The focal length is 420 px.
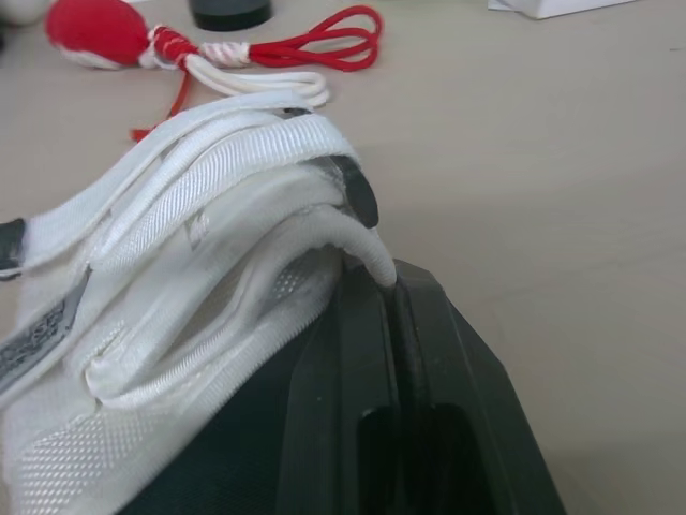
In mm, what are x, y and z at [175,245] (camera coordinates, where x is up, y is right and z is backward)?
(2, -33, -82)

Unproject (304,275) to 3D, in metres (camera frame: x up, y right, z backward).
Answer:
(-0.004, -0.008, -0.082)

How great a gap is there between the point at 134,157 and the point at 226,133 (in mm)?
30

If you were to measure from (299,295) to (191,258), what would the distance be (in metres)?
0.022

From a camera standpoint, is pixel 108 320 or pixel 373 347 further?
pixel 108 320

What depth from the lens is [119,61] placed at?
0.276 meters

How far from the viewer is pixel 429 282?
0.075 m

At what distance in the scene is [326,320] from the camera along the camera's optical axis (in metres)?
0.070

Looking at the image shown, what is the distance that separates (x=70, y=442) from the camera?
7.9 centimetres

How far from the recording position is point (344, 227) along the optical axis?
0.245 feet

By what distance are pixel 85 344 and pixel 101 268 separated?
1.6 cm

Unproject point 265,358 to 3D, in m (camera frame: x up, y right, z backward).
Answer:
(-0.020, -0.015, -0.081)

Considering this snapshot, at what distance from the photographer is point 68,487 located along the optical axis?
7.4cm

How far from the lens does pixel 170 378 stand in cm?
8.1

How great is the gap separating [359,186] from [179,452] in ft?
0.200

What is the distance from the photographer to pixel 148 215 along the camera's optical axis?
8.5 centimetres

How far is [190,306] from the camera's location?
8.0cm

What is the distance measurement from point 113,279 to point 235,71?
0.226 meters
